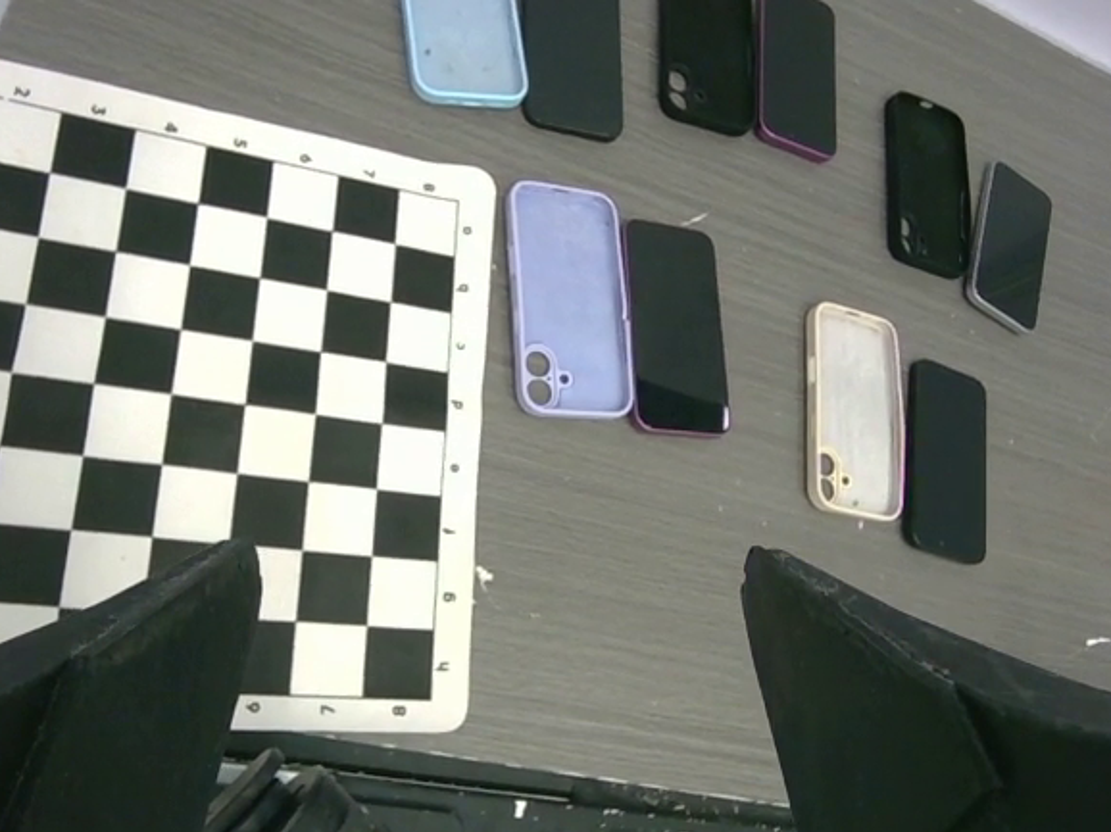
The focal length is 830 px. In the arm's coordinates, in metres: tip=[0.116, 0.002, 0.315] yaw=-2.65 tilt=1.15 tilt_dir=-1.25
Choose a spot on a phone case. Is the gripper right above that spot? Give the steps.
Phone case: pixel (571, 360)
Spot straight below the gripper: (295, 634)
Error right in the image ≈ 0.156 m
Error up in the image ≈ 0.168 m
Image right, in the arm's axes = (cos(yaw), sin(yaw)) = (cos(-2.65), sin(-2.65)) = (-0.882, -0.472)
Image up, in the arm's axes = (-sin(yaw), cos(yaw)) = (0.472, -0.882)
Move = error right · image right + error up · image up = 0.156 · (-0.882, -0.472) + 0.168 · (0.472, -0.882) = (-0.058, -0.222) m
Goal = tip + move = (0.116, 0.002) + (-0.058, -0.222) = (0.058, -0.220) m
Distance to move = √((-0.058)² + (-0.222)²) = 0.229 m
Lined up (within 0.02 m)? 0.229 ≥ 0.02, so no
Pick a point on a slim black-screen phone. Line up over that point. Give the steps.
Slim black-screen phone: pixel (679, 366)
Spot straight below the gripper: (295, 634)
Error right in the image ≈ 0.231 m
Error up in the image ≈ 0.173 m
Image right, in the arm's axes = (cos(yaw), sin(yaw)) = (cos(-2.65), sin(-2.65)) = (-0.882, -0.472)
Image up, in the arm's axes = (-sin(yaw), cos(yaw)) = (0.472, -0.882)
Move = error right · image right + error up · image up = 0.231 · (-0.882, -0.472) + 0.173 · (0.472, -0.882) = (-0.122, -0.262) m
Goal = tip + move = (0.116, 0.002) + (-0.122, -0.262) = (-0.006, -0.260) m
Distance to move = √((-0.122)² + (-0.262)²) = 0.289 m
Already lined up (within 0.02 m)? 0.289 ≥ 0.02, so no
